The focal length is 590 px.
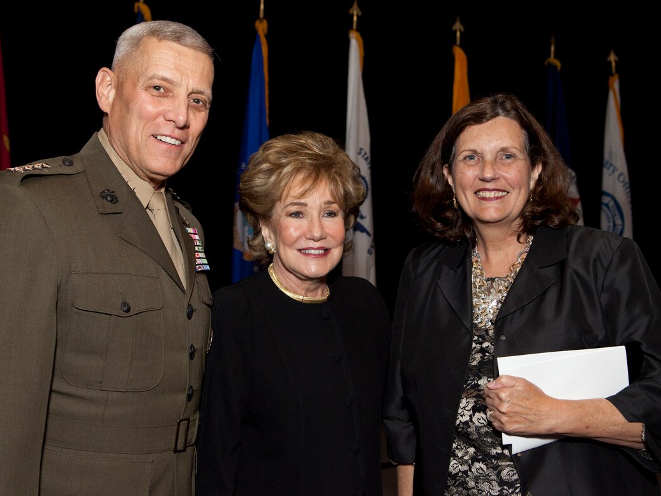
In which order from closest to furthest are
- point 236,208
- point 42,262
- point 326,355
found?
1. point 42,262
2. point 326,355
3. point 236,208

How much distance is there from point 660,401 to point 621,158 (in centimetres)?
512

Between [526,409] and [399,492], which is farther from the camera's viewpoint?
[399,492]

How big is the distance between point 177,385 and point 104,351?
0.79 feet

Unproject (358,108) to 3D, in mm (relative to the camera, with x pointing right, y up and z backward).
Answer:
(234, 1178, -4979)

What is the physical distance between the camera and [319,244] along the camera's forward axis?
1.96 meters

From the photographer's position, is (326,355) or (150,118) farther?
(326,355)

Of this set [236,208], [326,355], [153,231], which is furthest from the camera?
[236,208]

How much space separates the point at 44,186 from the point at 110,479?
28.5 inches

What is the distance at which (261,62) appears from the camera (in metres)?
4.58

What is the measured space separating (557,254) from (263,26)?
355cm

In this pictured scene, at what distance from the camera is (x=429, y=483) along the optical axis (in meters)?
1.76

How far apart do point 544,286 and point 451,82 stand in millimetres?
4744

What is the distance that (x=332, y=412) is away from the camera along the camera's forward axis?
1.85 metres

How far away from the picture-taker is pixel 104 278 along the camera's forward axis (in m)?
1.42

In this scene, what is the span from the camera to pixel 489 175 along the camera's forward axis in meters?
1.79

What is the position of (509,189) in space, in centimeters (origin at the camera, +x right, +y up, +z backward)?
(54, 18, -179)

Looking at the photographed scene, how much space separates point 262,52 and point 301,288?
3055 millimetres

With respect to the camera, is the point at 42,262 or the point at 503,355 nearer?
the point at 42,262

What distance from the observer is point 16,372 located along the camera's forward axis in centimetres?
127

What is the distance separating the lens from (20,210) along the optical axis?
132 centimetres

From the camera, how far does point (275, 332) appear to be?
1.91 meters

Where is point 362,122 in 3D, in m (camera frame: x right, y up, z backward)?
(0.27, 1.06, -4.99)
